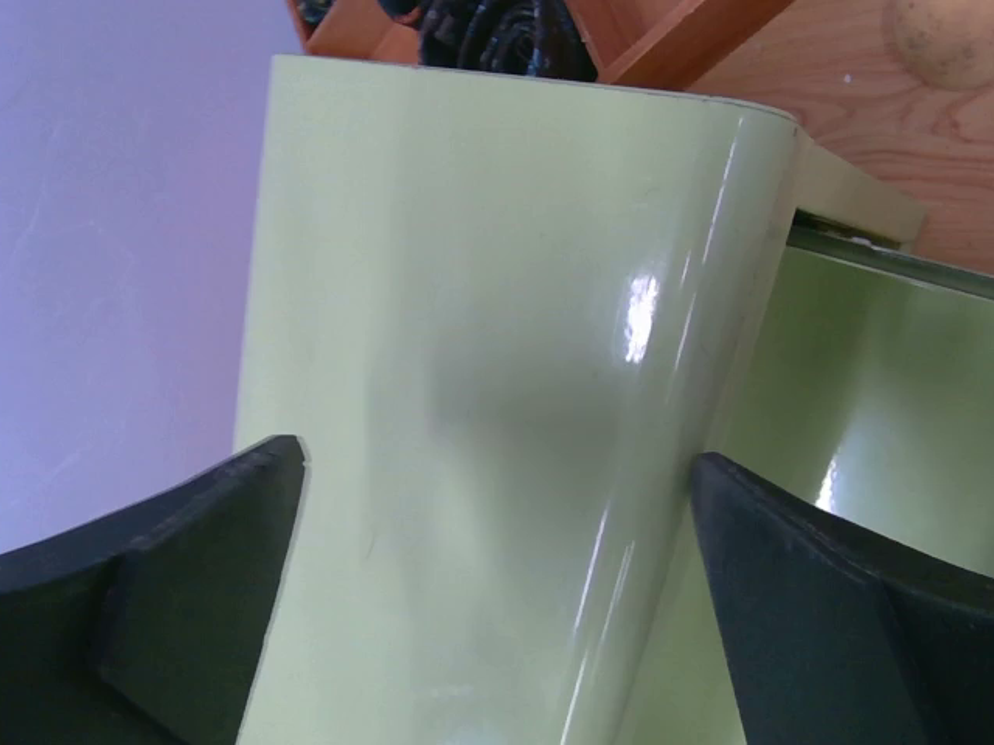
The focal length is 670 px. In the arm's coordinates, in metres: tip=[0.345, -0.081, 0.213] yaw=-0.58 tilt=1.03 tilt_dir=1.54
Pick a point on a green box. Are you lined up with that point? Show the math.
Green box: at (480, 356)
Going straight down, the gripper lands at: (513, 459)
Offset right in the picture ≈ -0.008 m
Offset up in the picture ≈ 0.023 m
Picture right, in the arm's axes = (cos(yaw), sin(yaw)) = (cos(-0.58), sin(-0.58)) = (0.836, -0.548)
Picture up, in the arm's axes = (-sin(yaw), cos(yaw)) = (0.548, 0.836)
Move = offset right × picture right + offset up × picture up = -0.008 × (0.836, -0.548) + 0.023 × (0.548, 0.836) = (0.006, 0.024) m
New position = tip + move = (0.345, -0.081) + (0.006, 0.024) = (0.351, -0.057) m
Distance to move = √(0.006² + 0.024²) = 0.025 m
Lined up (within 0.02 m)? 0.025 ≥ 0.02, so no
